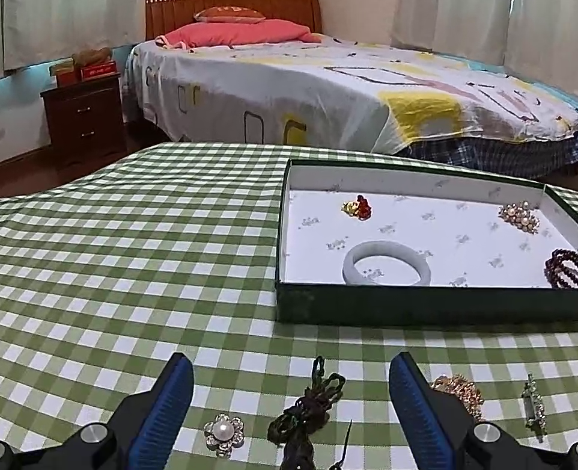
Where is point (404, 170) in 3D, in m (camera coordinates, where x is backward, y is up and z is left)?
(-0.395, 0.073, -0.127)

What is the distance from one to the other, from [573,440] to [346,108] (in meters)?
0.60

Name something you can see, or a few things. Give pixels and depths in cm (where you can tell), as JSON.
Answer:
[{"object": "slim silver brooch", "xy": [534, 407], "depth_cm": 16.7}, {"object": "dark green tray", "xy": [448, 305], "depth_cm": 22.3}, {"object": "dark beaded bracelet", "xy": [574, 270]}, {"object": "dark knotted cord charm", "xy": [306, 438]}, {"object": "pale bangle", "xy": [388, 263]}, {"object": "small red-and-gold charm", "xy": [357, 206], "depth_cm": 36.4}]

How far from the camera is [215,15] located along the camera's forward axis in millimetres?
1983

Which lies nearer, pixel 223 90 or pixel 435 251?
pixel 435 251

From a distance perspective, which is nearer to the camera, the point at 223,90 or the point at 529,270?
the point at 529,270

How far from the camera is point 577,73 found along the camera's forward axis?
116.6cm

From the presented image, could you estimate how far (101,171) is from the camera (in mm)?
547

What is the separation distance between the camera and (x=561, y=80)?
125.7 cm

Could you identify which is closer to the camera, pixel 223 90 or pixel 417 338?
pixel 417 338

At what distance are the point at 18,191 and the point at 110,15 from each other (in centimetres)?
117.9

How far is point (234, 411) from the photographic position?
0.592ft

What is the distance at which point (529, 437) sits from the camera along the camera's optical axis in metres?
0.16

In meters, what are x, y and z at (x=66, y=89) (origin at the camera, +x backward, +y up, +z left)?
(-1.655, 0.819, 1.206)

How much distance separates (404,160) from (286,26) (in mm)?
1957

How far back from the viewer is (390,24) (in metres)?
2.12

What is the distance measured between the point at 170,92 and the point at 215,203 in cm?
124.5

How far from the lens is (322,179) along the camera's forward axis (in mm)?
402
